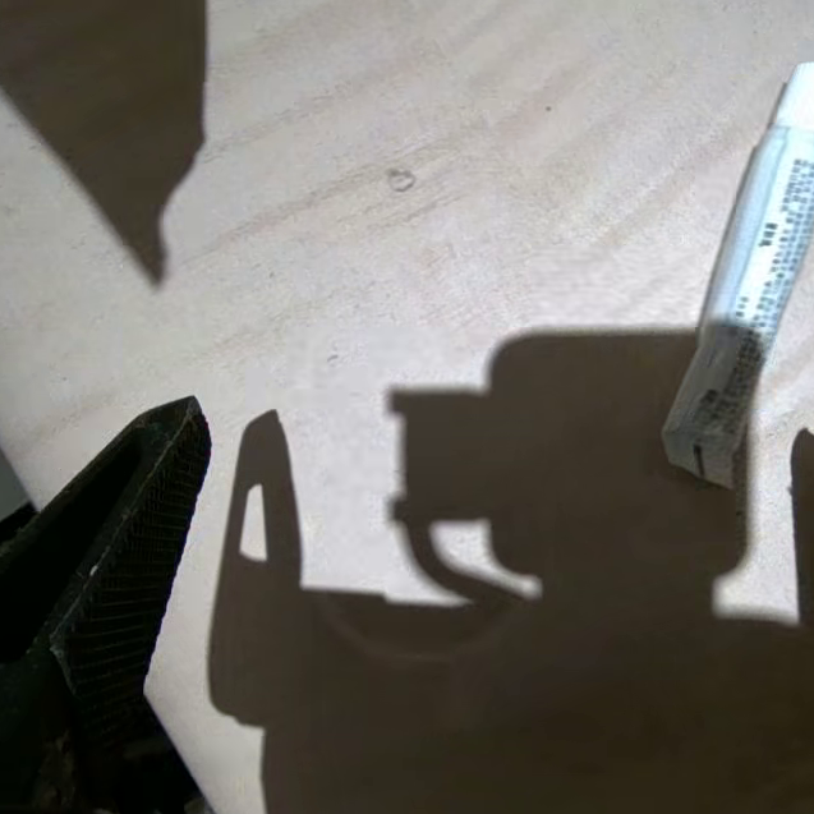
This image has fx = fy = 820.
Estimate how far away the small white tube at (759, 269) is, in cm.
13.7
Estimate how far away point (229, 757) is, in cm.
16.4
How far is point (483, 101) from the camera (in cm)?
15.4
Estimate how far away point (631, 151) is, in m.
0.15
